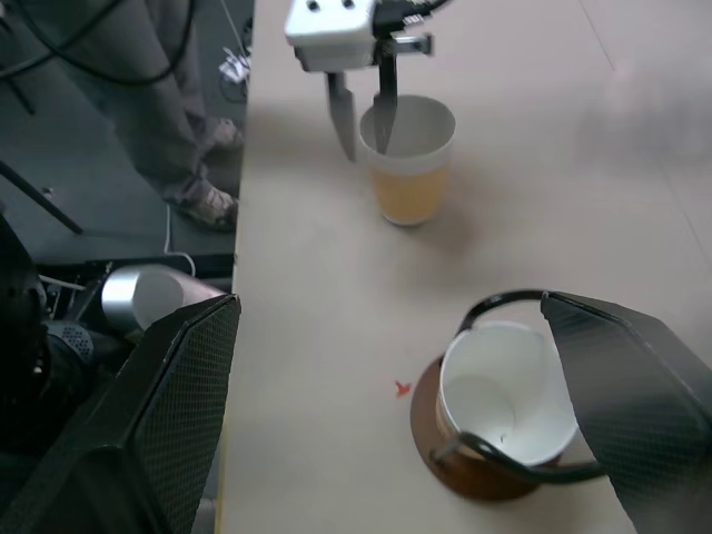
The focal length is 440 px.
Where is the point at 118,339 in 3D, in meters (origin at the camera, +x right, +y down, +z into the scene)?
(-0.206, 0.064, 0.391)

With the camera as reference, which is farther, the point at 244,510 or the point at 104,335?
the point at 104,335

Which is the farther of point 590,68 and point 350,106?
point 590,68

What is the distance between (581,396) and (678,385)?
25 millimetres

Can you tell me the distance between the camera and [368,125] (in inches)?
13.07

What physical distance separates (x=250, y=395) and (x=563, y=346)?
0.27 meters

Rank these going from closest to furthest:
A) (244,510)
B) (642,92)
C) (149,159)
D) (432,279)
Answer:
1. (244,510)
2. (432,279)
3. (642,92)
4. (149,159)

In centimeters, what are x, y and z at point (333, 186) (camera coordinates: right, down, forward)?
(-1.5, -7.5, 40.3)

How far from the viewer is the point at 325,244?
0.38 meters

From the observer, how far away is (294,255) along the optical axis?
1.220ft

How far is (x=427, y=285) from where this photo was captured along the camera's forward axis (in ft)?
1.16

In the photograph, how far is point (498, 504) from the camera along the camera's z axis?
0.28 metres

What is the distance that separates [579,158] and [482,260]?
14.9 centimetres

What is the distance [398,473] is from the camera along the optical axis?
291mm

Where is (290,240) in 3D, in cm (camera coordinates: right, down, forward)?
(-5.0, -2.3, 37.8)

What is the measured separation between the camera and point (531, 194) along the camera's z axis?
38.7 cm

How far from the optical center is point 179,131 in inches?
41.32

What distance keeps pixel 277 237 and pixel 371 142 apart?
11.4 centimetres

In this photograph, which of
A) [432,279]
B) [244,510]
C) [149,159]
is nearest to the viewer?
[244,510]

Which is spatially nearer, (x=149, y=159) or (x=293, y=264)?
(x=293, y=264)

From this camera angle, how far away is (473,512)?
27.8 centimetres

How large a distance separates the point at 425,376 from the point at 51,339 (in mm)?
289
